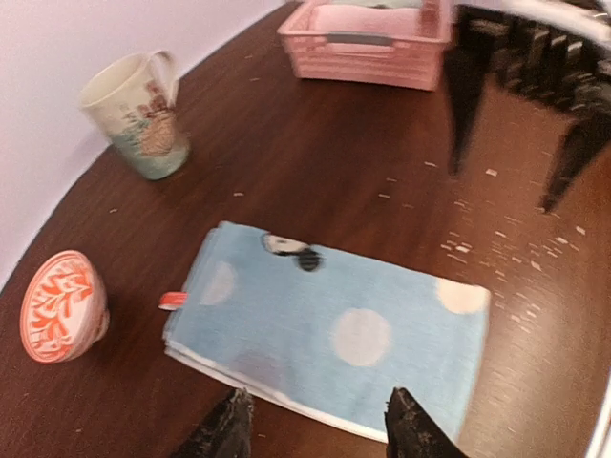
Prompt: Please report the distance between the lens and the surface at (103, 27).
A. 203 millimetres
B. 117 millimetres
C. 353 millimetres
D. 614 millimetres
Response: C

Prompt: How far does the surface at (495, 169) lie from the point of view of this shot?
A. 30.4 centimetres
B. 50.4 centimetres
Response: A

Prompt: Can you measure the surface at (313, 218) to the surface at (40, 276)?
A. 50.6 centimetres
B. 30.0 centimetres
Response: B

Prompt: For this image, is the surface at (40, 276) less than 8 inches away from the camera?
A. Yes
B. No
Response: B

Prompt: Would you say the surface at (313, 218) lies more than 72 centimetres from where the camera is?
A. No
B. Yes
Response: A

